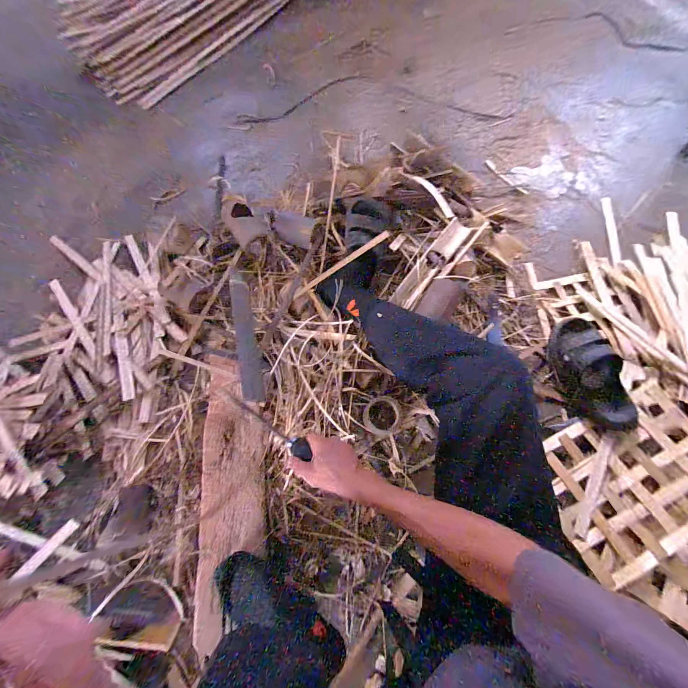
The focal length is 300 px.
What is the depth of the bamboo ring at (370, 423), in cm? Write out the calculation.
Opposite edges: (381, 396), (381, 438)
Real size ≈ 9.0 cm
Apparent size = 438 - 396 = 42 px
Depth = focal length · real size / apparent size = 300 · 9.0 / 42 = 64.3 cm
